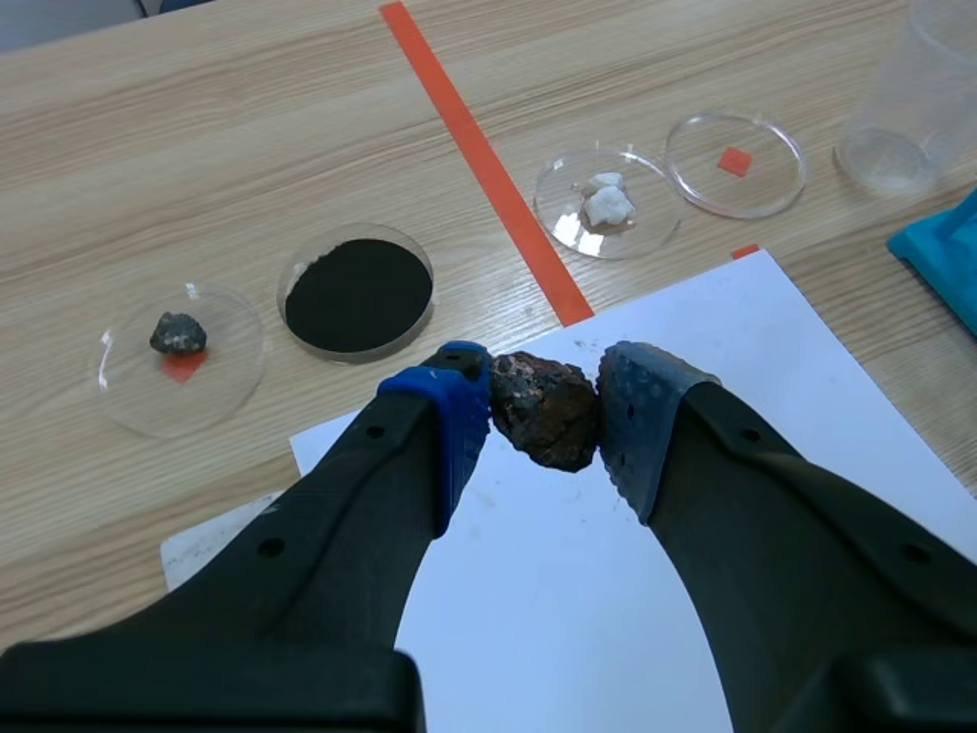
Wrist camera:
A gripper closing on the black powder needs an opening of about 3.1 in.
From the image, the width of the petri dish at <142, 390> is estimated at 3.6 in.
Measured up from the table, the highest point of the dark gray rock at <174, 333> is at 0.8 in.
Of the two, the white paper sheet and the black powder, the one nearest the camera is the white paper sheet.
